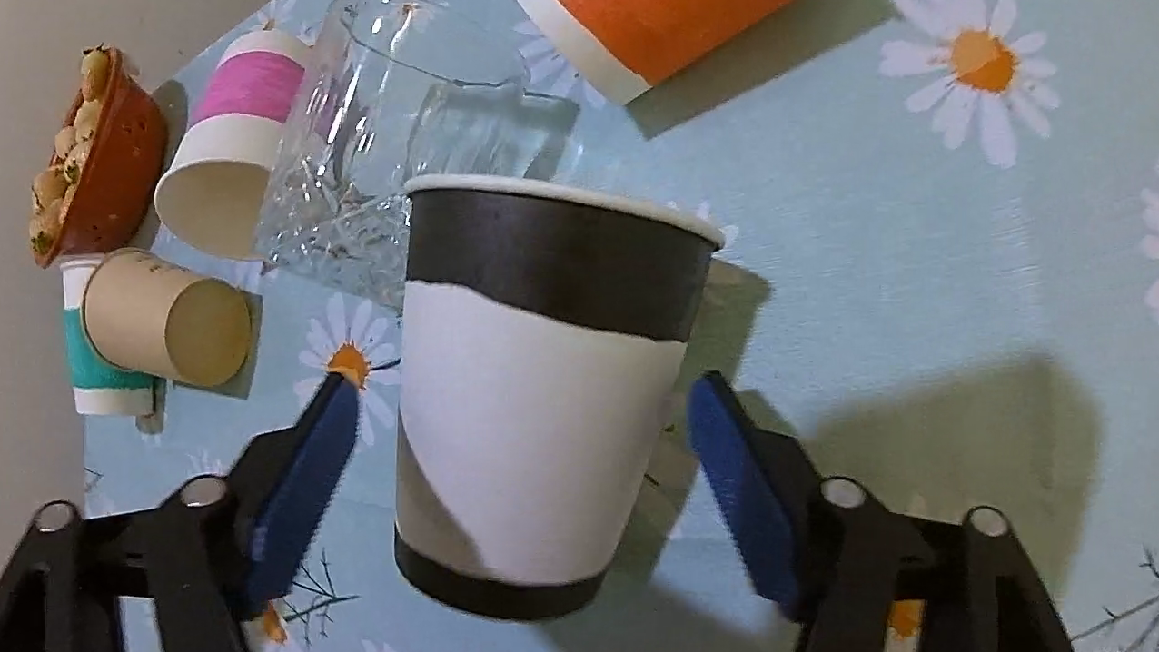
Rejecting the object shown higher in the frame, which of the brown paper cup at (154, 317) or the pink-based cup at (210, 193) would be chosen?
A) the pink-based cup B) the brown paper cup

B) the brown paper cup

If the teal-banded cup at (104, 390) and the black-banded white cup at (549, 300) were lined up directly in front of the lens without changing how far each is from it, which would be at least partly hidden, the black-banded white cup at (549, 300) or the teal-banded cup at (104, 390)?
A) the teal-banded cup B) the black-banded white cup

A) the teal-banded cup

From the camera's view, the space between the black-banded white cup at (549, 300) and the brown paper cup at (154, 317) lies on which side of the brown paper cup at (154, 317), left or right?
A) left B) right

B) right

If this photo were rotated a full 360 degrees, would the brown paper cup at (154, 317) end up to the left or right of the black-banded white cup at (549, 300)?
A) right B) left

B) left

Is the pink-based cup at (210, 193) closest to the right or left edge of the photo?
A) left B) right

A) left

